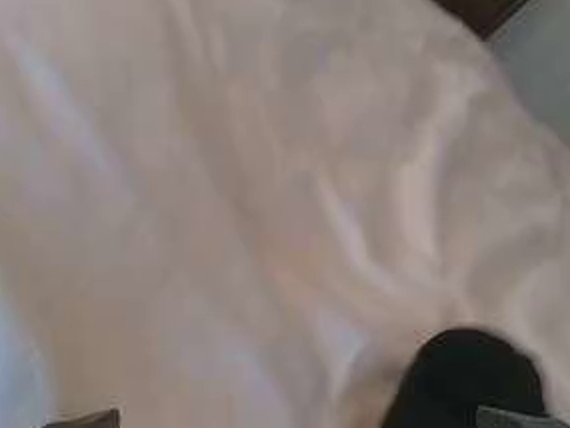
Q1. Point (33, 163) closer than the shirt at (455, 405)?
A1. Yep.

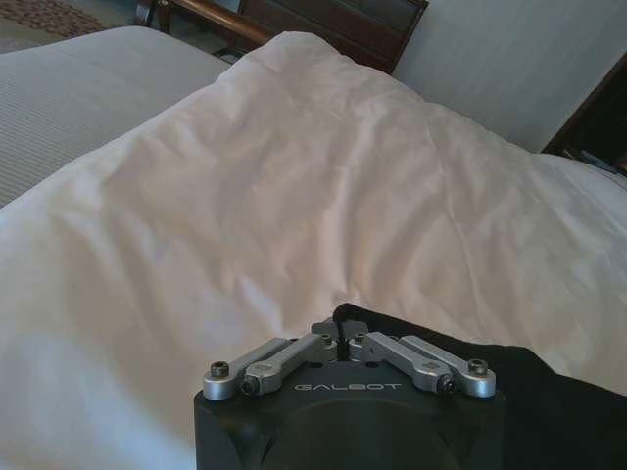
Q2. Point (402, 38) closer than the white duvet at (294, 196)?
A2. Nope.

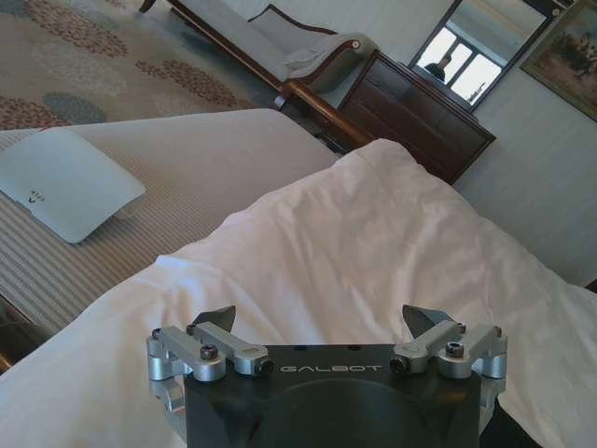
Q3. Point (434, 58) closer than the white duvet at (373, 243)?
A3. Nope.

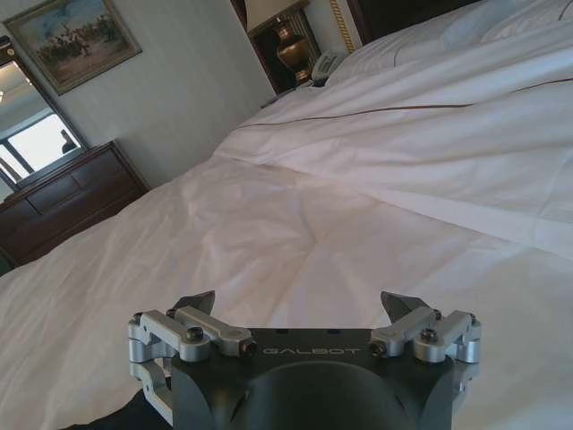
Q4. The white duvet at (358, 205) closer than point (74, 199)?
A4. Yep.

